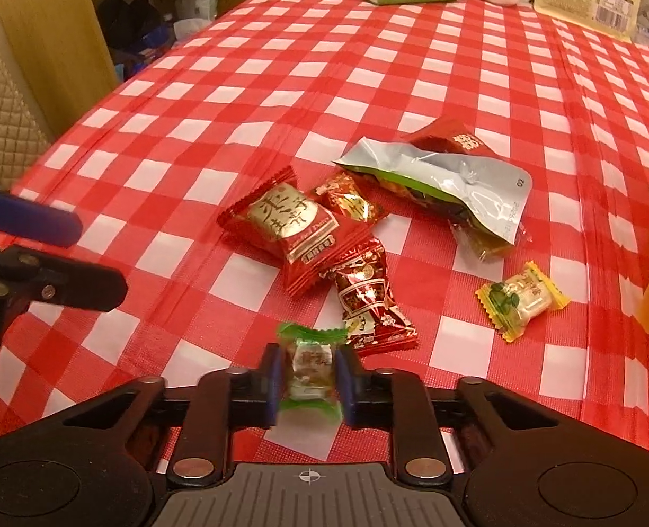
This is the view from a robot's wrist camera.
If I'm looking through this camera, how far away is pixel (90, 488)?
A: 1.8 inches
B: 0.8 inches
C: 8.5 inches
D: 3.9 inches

A

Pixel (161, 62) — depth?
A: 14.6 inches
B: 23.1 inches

A

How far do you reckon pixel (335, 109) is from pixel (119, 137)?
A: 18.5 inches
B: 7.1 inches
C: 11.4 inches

B

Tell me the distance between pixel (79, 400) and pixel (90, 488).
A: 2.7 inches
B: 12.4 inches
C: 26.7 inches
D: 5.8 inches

D

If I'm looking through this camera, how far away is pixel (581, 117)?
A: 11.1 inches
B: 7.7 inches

A

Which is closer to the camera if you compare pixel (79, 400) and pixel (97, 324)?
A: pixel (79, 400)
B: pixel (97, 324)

A

